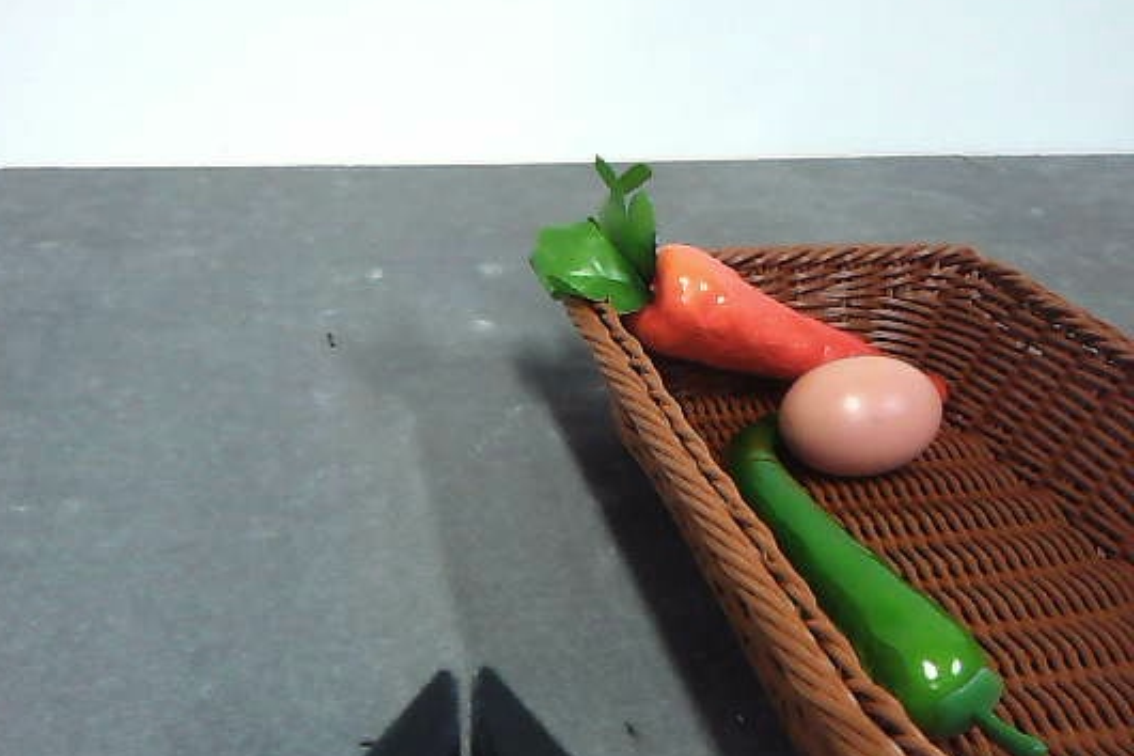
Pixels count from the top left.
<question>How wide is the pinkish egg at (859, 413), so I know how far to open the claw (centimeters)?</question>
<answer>5.7 centimeters</answer>
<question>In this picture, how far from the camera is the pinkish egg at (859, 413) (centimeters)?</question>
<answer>34.4 centimeters</answer>
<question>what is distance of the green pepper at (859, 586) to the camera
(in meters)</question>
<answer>0.265 meters</answer>
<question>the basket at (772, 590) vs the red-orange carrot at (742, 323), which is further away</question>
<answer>the red-orange carrot</answer>
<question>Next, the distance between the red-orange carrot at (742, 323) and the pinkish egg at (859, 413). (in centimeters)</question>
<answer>5.8 centimeters</answer>
